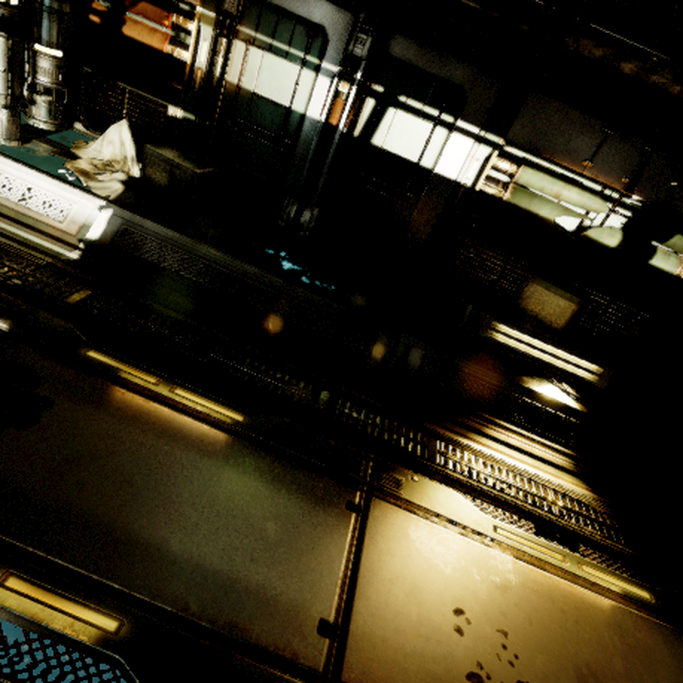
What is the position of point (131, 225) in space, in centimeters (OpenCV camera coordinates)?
(-231, -128, 518)

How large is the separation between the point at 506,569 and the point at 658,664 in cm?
118

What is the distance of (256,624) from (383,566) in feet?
3.20

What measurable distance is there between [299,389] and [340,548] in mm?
1603

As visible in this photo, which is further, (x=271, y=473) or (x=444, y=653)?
(x=271, y=473)

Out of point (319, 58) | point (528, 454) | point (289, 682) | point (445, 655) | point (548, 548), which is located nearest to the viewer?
point (289, 682)

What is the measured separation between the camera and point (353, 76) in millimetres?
5625

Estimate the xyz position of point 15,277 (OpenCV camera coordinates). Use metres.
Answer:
(-3.00, -0.59, 4.32)

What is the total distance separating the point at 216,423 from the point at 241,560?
1.16m

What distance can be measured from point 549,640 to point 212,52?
7.04 meters

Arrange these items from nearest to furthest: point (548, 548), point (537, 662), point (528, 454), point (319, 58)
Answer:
1. point (537, 662)
2. point (548, 548)
3. point (528, 454)
4. point (319, 58)

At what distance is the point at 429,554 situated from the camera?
350 centimetres

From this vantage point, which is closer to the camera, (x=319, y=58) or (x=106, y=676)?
(x=106, y=676)

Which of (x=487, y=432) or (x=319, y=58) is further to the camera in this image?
(x=319, y=58)

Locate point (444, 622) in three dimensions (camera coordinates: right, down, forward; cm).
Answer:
(66, 182, 310)

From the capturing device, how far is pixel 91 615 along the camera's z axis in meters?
2.36

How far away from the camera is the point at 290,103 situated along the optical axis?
20.0 ft

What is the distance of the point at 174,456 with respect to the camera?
3369 millimetres

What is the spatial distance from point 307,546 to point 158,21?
21.4ft

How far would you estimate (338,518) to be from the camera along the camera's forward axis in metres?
3.46

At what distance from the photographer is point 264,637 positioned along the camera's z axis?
2616 mm

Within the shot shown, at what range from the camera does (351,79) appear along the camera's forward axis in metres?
5.64

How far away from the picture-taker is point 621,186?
19.2ft
